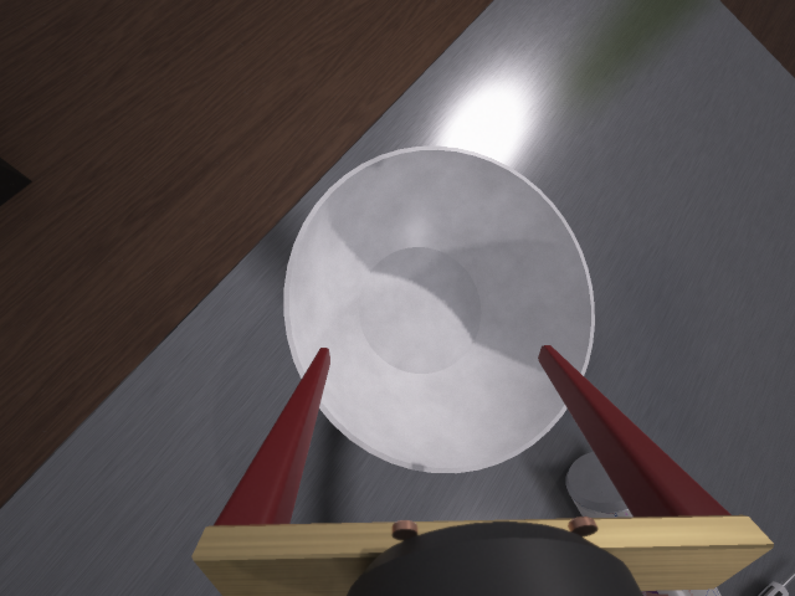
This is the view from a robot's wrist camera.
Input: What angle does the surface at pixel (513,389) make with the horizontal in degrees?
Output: 61
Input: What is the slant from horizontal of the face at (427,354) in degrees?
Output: 0
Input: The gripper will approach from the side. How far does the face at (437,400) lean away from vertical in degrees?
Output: 46
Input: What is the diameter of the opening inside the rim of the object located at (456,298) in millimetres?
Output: 210
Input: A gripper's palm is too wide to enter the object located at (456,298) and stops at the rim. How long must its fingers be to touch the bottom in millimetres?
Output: 79
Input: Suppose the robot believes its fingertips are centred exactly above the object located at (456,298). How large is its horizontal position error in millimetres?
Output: 46
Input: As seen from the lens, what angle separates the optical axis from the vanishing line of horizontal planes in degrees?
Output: 76
